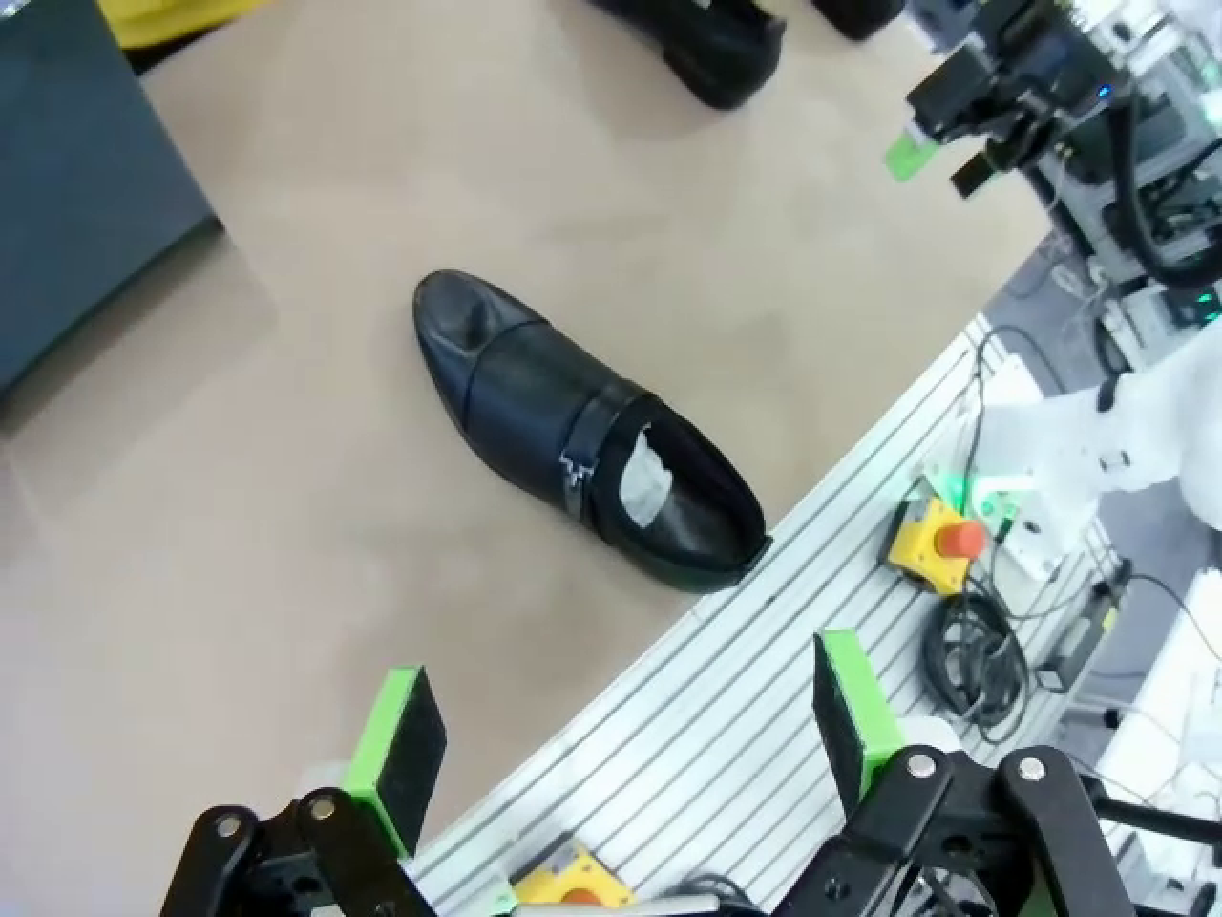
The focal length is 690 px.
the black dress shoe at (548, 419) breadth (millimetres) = 89
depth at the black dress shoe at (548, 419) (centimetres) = 39.4
